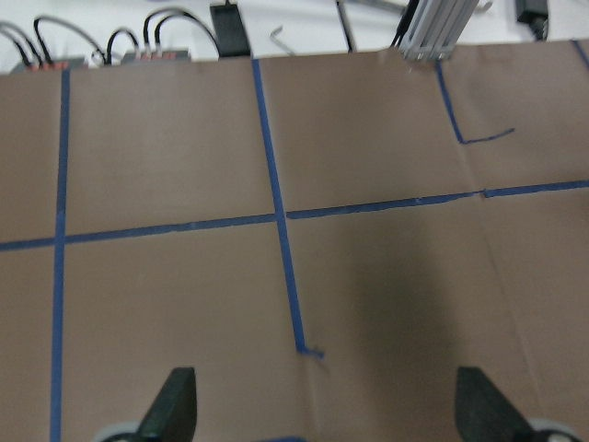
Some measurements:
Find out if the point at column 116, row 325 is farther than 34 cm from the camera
yes
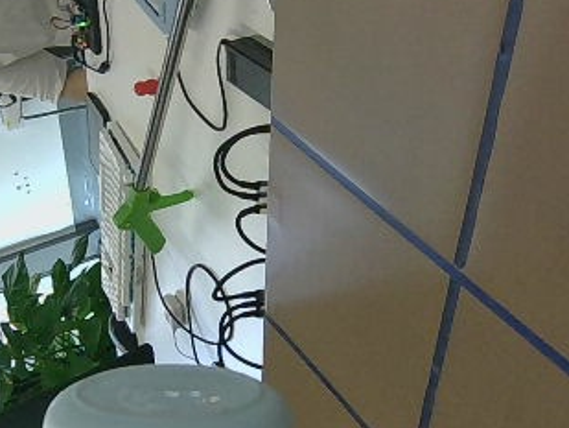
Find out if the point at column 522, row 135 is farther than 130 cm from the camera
no
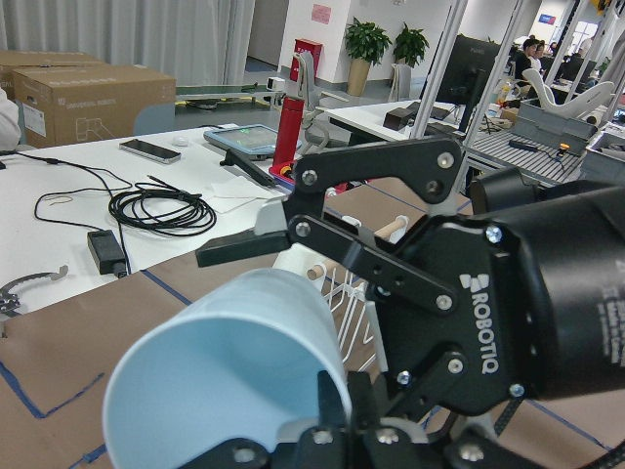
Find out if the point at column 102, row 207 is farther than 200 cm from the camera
no
